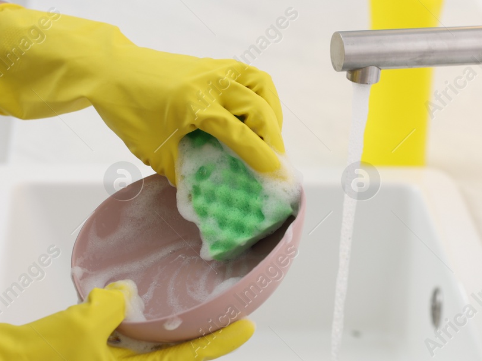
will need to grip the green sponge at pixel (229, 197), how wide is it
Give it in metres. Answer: 0.063 m
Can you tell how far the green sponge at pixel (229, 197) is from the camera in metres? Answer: 0.808 m
